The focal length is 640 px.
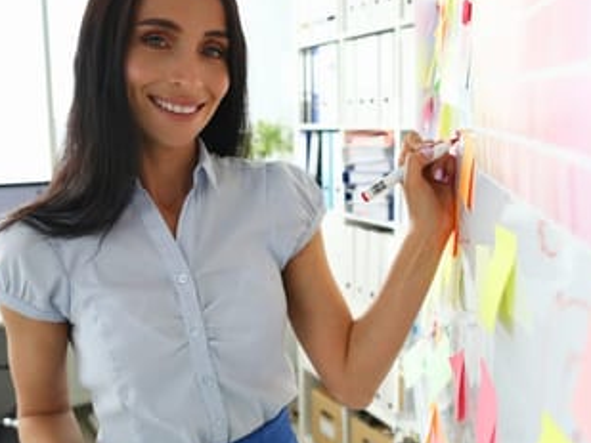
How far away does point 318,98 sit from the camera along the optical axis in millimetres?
2538

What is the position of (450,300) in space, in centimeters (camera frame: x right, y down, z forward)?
(20, 10, 84)

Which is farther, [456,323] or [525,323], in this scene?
[456,323]

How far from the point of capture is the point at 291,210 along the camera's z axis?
3.53 feet

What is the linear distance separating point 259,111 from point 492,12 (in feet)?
9.52

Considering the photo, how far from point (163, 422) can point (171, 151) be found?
43 centimetres

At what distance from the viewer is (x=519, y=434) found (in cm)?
49

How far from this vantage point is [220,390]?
100 cm

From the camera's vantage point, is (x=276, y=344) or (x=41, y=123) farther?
(x=41, y=123)

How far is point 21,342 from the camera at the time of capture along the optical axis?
3.30ft

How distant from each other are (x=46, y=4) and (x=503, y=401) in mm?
2993

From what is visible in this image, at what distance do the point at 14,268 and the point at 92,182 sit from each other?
6.6 inches

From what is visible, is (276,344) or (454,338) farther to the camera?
(276,344)

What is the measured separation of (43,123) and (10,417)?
145cm

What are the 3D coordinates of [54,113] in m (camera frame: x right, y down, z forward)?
(-1.14, -0.51, 3.04)

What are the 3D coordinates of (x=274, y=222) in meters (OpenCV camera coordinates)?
(-0.03, 0.00, 1.06)

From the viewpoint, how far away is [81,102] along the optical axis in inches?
39.2

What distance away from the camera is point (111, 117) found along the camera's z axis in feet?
3.21

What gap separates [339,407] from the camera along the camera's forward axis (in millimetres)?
2566

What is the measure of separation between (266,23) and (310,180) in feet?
7.56

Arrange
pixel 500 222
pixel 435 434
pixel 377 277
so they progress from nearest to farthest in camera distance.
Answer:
pixel 500 222
pixel 435 434
pixel 377 277

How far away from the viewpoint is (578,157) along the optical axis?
33 cm

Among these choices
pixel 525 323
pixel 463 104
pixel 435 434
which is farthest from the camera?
pixel 435 434
